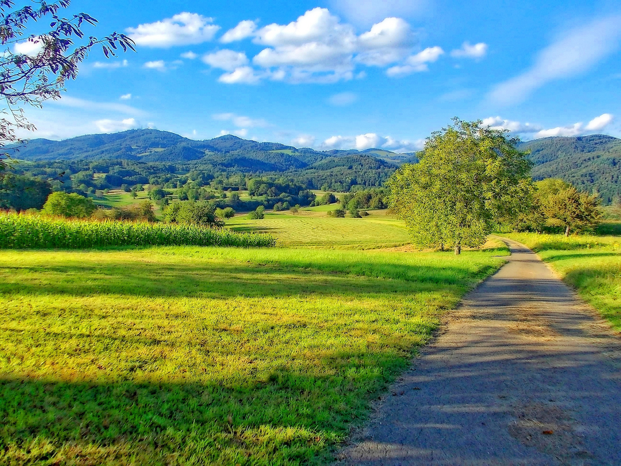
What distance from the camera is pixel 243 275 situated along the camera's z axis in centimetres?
1248

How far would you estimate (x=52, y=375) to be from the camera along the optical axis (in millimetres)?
3932

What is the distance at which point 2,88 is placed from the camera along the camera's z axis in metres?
4.49

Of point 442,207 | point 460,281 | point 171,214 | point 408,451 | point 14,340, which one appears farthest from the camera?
point 171,214

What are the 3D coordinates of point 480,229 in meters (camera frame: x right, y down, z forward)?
(12.27, -0.27, 24.19)

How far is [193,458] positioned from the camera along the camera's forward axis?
2861 millimetres

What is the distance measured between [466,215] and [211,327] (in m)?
23.7

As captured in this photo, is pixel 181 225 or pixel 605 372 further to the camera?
pixel 181 225

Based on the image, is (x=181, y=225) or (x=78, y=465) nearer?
(x=78, y=465)

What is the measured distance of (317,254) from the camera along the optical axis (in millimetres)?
18672

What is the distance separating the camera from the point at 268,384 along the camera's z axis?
4.27 meters

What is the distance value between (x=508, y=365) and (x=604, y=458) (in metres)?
2.19

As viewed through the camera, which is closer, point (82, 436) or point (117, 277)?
point (82, 436)

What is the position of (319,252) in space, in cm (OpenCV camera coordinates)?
(53, 115, 2003)

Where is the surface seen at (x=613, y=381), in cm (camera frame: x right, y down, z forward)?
(443, 216, 489)

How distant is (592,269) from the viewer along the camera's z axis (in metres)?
14.8

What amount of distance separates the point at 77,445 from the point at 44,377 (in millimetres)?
1476

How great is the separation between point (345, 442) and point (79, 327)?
15.7ft

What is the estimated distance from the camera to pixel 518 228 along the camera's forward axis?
5722 cm

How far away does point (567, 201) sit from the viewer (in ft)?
168

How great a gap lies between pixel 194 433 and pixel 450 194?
25.7 metres

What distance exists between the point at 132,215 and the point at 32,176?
55289 mm

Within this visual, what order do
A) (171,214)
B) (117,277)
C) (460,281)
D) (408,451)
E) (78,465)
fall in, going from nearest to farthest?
1. (78,465)
2. (408,451)
3. (117,277)
4. (460,281)
5. (171,214)
